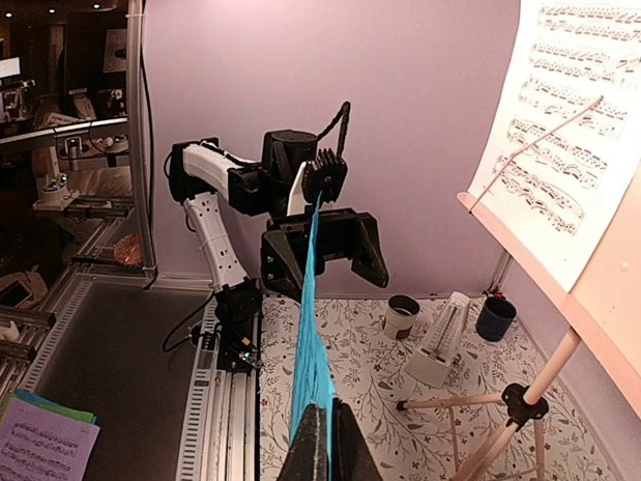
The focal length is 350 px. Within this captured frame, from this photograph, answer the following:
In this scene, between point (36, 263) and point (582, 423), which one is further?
point (36, 263)

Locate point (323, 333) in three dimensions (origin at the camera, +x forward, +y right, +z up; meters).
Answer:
(0.791, 0.007, -0.212)

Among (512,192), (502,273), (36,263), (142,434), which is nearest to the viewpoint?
(512,192)

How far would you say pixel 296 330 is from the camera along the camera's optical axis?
2.603 feet

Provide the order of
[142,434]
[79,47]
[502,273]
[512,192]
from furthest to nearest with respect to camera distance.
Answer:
[502,273], [79,47], [142,434], [512,192]

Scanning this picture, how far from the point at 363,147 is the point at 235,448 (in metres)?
0.67

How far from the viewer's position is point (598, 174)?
22.6cm

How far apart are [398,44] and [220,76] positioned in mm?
386

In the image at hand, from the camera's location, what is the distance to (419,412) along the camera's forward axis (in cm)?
62.0

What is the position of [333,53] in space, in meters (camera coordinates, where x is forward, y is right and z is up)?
(0.670, 0.028, 0.391)

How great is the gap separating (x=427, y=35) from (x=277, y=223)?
592 millimetres

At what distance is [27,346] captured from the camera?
0.57 meters

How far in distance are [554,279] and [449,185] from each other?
63.3 centimetres

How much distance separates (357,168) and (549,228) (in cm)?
56.8

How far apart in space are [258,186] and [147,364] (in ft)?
1.51

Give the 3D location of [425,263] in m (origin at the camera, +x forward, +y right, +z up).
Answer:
(0.973, 0.297, -0.067)

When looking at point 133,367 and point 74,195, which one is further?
point 74,195

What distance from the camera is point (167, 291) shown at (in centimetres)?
84.2

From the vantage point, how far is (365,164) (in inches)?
31.82

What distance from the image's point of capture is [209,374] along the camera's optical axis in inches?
25.41

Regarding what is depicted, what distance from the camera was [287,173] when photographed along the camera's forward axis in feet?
1.32

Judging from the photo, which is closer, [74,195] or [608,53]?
[608,53]

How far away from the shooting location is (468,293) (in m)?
1.06
